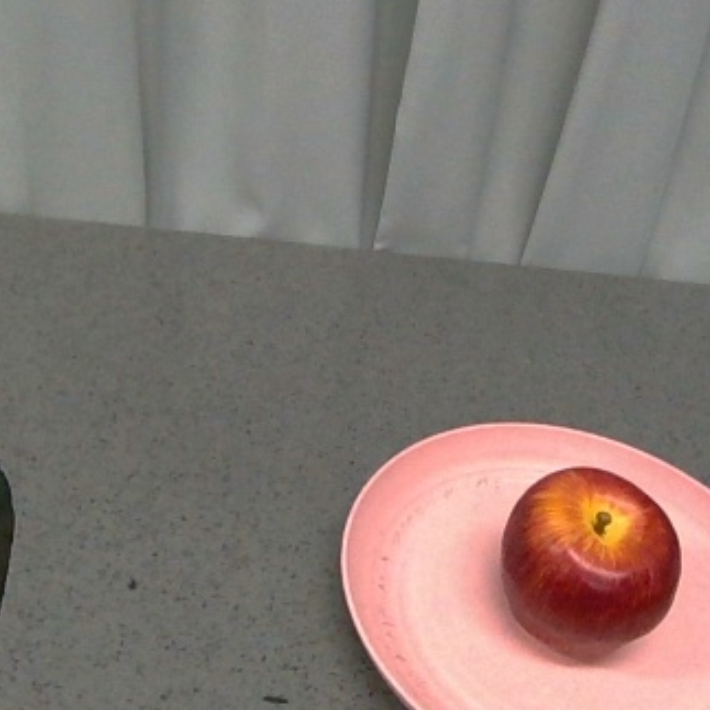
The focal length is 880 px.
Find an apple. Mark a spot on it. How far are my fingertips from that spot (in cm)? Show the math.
Where the fingertips would meet: at (377, 491), depth ≈ 10.2 cm
Apple: at (590, 550), depth ≈ 38.6 cm
Ahead = object depth − fingertip depth = 38.6 − 10.2 = 28.4 cm
Right of the fingertips ≈ 12.3 cm
Down from the fingertips ≈ 7.8 cm
Straight-line distance = √(ahead² + right² + down²) = √(28.4² + 12.3² + 7.8²) = 31.9 cm
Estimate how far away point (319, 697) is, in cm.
39.4
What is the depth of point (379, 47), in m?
0.676
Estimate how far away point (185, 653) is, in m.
0.409
